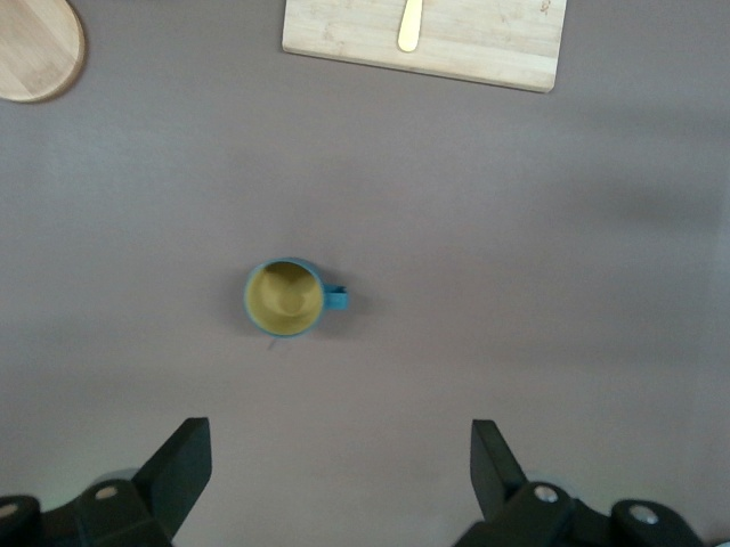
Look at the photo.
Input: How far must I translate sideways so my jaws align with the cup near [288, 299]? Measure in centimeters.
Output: left: 8.2
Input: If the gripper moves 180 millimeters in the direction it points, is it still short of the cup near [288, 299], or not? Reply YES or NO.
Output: YES
